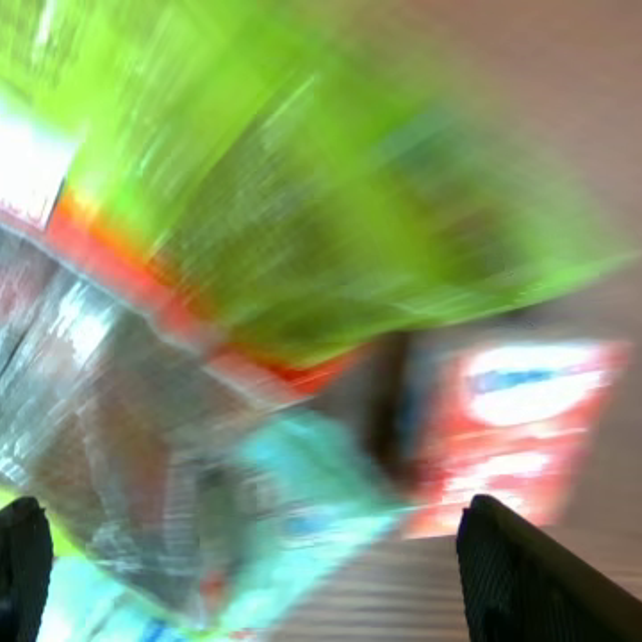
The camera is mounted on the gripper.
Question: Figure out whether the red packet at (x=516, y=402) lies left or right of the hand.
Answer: right

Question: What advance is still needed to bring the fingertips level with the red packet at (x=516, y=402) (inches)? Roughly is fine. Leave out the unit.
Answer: 3

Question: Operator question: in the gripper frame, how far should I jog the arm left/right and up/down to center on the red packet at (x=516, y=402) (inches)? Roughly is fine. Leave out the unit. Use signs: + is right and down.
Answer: (3, 1)

